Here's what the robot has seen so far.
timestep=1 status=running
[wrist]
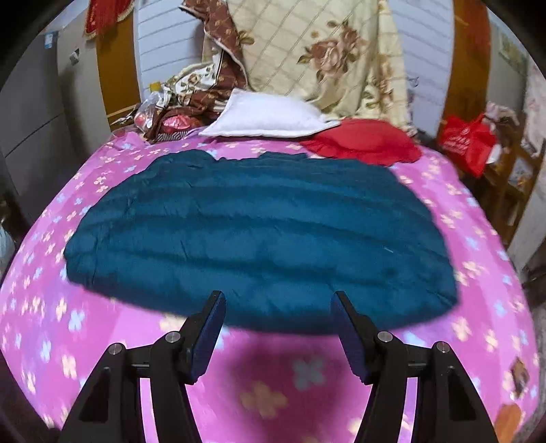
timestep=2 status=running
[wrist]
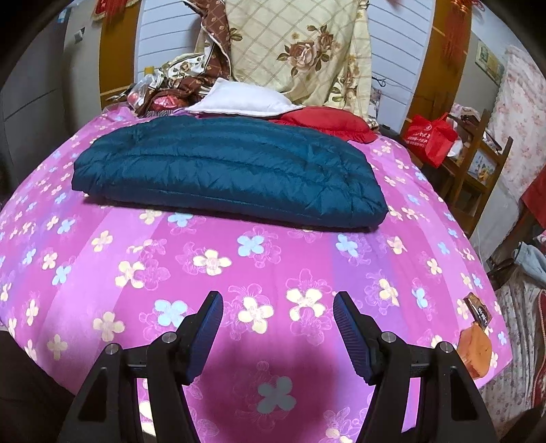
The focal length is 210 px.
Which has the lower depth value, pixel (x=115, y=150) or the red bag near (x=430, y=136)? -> Pixel (x=115, y=150)
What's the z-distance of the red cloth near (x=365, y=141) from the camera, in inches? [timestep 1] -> Approx. 19.7 inches
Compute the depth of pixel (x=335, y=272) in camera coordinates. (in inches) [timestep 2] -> Approx. 10.5 inches
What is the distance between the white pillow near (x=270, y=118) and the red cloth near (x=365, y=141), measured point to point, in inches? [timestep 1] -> Approx. 11.8 inches
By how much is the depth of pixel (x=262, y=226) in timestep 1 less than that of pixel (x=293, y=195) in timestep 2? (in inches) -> 2.4 inches
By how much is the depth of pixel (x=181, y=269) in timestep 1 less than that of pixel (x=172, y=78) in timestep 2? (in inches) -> 20.4 inches
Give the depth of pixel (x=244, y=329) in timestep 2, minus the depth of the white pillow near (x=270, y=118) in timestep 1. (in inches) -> -14.9 inches
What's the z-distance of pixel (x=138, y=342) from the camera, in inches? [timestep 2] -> Approx. 6.5 inches
